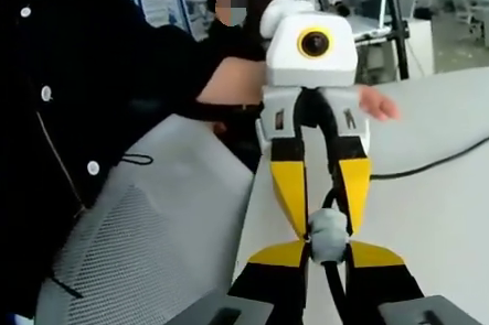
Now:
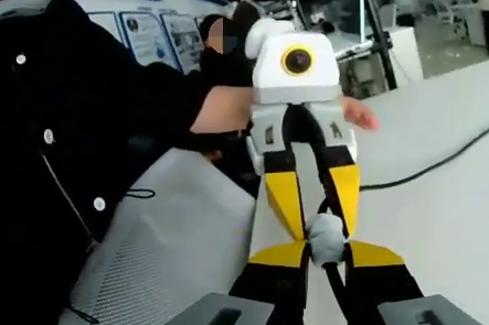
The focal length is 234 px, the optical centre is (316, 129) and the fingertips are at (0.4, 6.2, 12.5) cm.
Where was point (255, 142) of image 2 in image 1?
[264, 126]
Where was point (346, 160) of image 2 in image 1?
[357, 152]
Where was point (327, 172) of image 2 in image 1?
[336, 163]
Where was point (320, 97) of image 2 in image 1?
[336, 82]
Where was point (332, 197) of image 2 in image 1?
[340, 189]
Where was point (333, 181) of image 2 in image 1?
[342, 174]
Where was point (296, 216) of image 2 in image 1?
[300, 209]
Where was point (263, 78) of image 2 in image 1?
[277, 58]
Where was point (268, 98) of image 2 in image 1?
[281, 80]
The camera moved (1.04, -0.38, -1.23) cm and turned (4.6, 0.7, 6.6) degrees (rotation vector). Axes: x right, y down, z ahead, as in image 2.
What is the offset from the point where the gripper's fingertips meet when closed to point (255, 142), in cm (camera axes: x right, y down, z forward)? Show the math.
Match in image 1: (264, 126)
Lens distortion: small
Corrected for the turn = (264, 126) rotated by (-4.6, -0.7, -6.6) degrees = (262, 151)
Shift in y = 151 − 142 = 9 px, too small to triangulate
Depth by eye ≈ 17.2 cm
Right of the camera = (x − centre x) × depth ÷ focal length = (255 − 316) × 17.2 ÷ 234 = -4.5 cm
Down from the camera = (y − centre y) × depth ÷ focal length = (142 − 129) × 17.2 ÷ 234 = 1.0 cm
Offset = (right, down, depth) − fingertips = (-4.5, 1.0, 17.2) − (0.4, 6.2, 12.5) = (-4.9, -5.2, 4.7) cm
Between the fingers? no
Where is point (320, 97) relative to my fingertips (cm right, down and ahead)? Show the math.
Match in image 1: (336, 82)
Lens distortion: too large to triangulate
Depth by eye ≈ 19.8 cm
Right of the camera = (x − centre x) × depth ÷ focal length = (320 − 316) × 19.8 ÷ 234 = 0.3 cm
Down from the camera = (y − centre y) × depth ÷ focal length = (97 − 129) × 19.8 ÷ 234 = -2.7 cm
Offset = (right, down, depth) − fingertips = (0.3, -2.7, 19.8) − (0.4, 6.2, 12.5) = (-0.1, -8.9, 7.3) cm
Between the fingers? no
